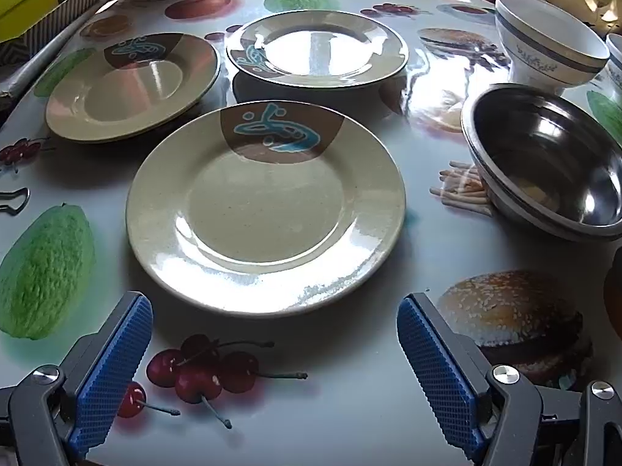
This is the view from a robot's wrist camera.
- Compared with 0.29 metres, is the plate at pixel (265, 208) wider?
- no
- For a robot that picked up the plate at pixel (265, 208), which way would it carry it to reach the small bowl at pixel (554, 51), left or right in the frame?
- right
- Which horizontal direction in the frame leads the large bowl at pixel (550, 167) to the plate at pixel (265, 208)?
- left
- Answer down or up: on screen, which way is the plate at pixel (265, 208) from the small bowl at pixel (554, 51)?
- down
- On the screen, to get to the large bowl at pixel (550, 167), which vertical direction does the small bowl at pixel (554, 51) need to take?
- down
